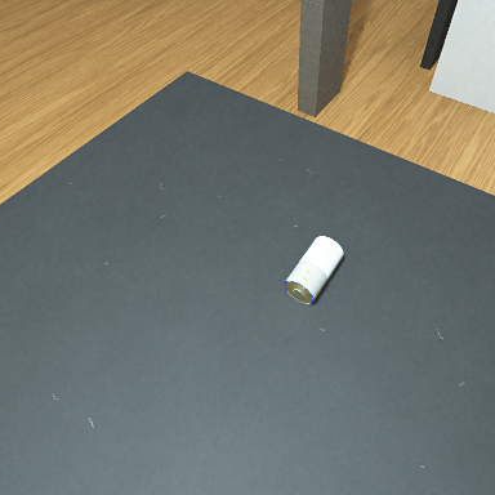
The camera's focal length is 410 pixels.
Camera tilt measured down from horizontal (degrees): 54
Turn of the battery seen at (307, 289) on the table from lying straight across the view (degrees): 55
